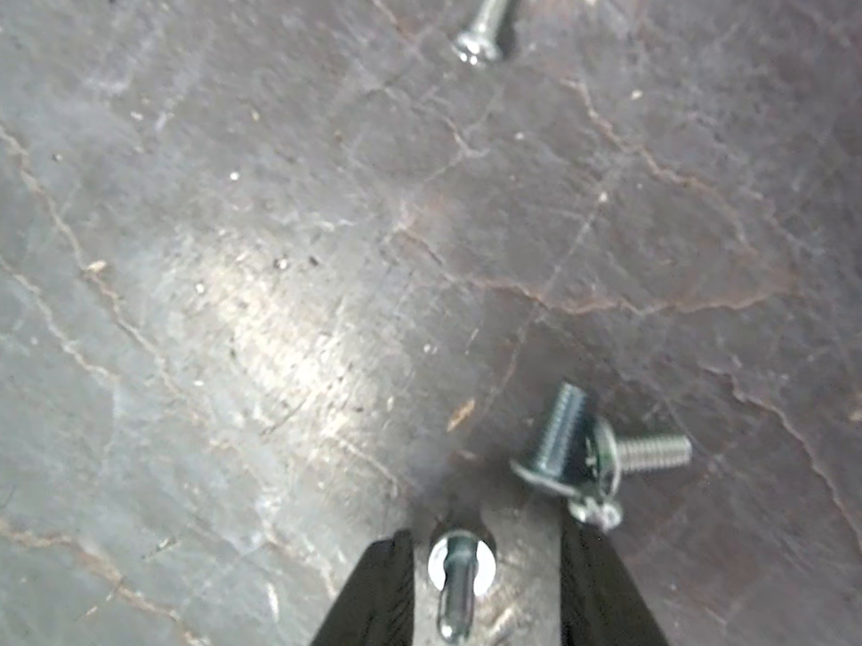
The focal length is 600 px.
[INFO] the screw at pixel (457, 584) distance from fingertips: 0.8 centimeters
